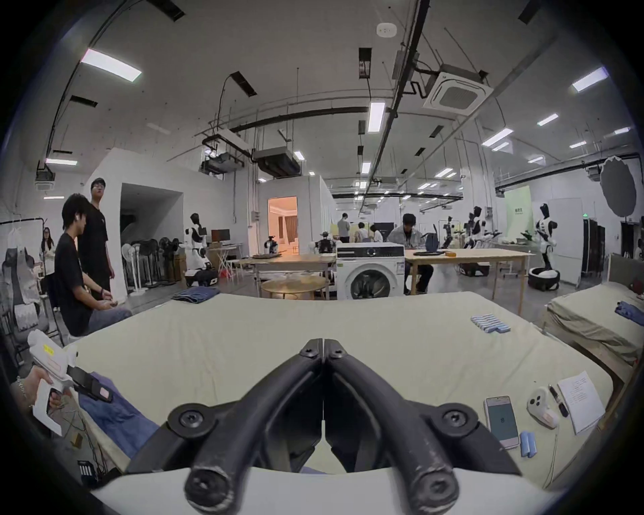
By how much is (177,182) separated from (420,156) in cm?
1016.8

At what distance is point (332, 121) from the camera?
610.9 cm

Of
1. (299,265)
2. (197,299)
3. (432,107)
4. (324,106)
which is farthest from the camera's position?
(324,106)

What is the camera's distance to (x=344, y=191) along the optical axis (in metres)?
9.031

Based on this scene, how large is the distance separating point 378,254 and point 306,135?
24.841ft

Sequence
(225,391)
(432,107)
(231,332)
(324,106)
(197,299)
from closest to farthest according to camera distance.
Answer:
1. (225,391)
2. (231,332)
3. (197,299)
4. (432,107)
5. (324,106)

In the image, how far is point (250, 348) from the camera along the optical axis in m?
0.607

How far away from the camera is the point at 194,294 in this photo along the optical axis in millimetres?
1042

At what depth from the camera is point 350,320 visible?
83.3 cm

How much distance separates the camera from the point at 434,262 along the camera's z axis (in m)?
1.502

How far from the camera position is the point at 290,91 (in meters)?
4.198

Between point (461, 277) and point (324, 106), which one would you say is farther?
point (324, 106)

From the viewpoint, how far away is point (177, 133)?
4.928 metres

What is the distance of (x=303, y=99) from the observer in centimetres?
456.1

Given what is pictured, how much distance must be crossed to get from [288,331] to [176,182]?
540.2 cm

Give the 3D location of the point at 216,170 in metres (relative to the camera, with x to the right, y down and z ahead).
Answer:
(-3.595, -2.962, 5.439)

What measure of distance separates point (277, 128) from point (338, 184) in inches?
160.03

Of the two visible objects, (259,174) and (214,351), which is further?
(259,174)

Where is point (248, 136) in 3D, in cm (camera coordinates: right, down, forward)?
(-262.2, -430.7, 556.2)

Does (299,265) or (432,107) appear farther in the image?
(432,107)

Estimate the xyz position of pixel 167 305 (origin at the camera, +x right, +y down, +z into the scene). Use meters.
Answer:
(-0.955, 0.295, 0.907)

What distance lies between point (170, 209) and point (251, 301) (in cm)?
522.6

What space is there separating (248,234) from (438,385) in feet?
21.436
